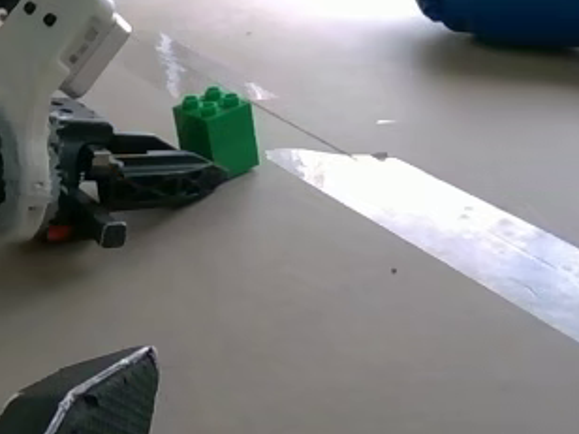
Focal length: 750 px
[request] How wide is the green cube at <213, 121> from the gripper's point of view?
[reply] 3.9cm.
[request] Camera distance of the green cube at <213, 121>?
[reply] 37.9cm.
